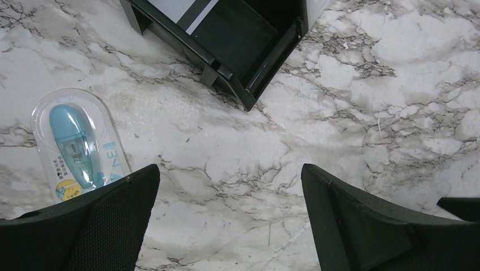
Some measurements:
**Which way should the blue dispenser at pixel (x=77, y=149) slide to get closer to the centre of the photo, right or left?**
right

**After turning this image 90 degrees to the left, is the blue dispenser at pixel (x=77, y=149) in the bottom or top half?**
bottom

